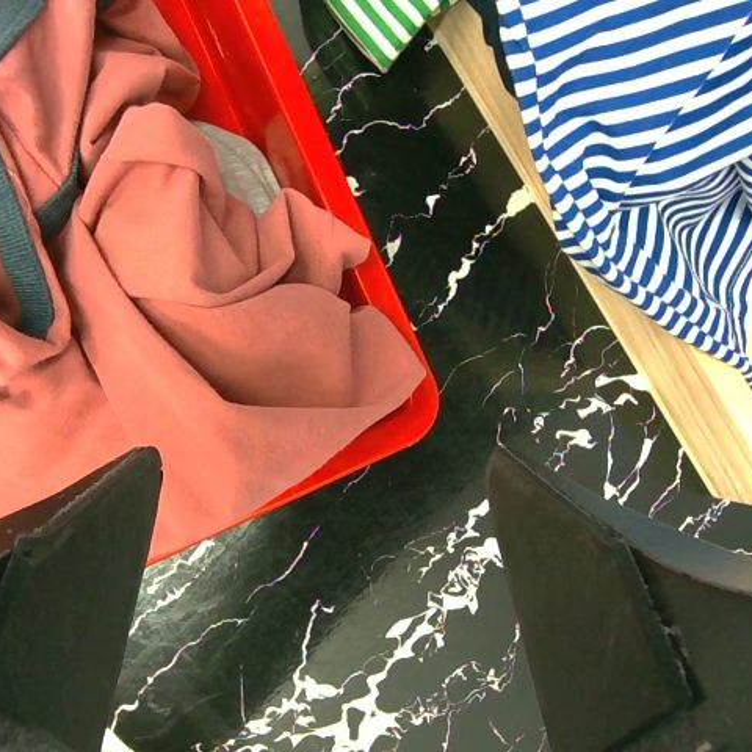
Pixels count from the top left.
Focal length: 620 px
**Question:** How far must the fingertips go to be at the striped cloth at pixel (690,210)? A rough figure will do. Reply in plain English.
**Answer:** The striped cloth at pixel (690,210) is 228 mm away.

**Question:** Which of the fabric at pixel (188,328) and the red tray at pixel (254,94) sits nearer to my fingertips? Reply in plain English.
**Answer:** The fabric is nearest.

